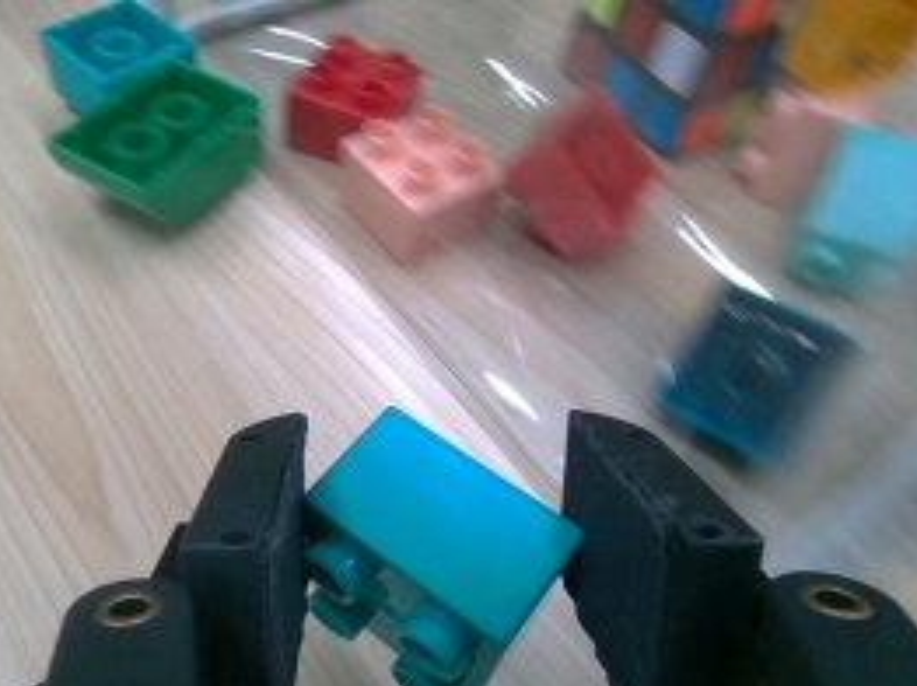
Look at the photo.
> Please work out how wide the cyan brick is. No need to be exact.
approximately 3 cm
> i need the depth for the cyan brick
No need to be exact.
approximately 9 cm
